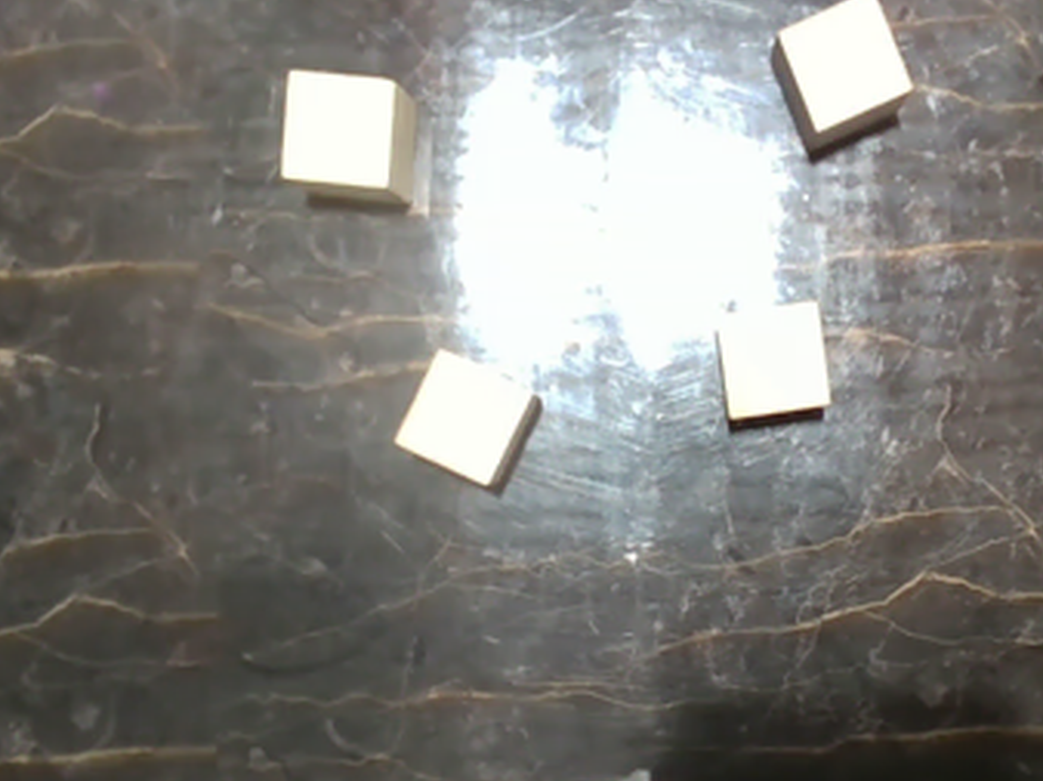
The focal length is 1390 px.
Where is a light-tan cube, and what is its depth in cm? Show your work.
Pixel: (350, 112)
Endpoints: (286, 133), (415, 143)
Span in pixels = √((415 - 286)² + (143 - 133)²) = 129 px
Physical span ≈ 3.7 cm
Distance = focal length × physical span / span in pixels = 1390 × 3.7 / 129 = 39.9 cm
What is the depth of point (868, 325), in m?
0.42
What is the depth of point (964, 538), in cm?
42.5
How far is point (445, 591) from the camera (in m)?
0.43
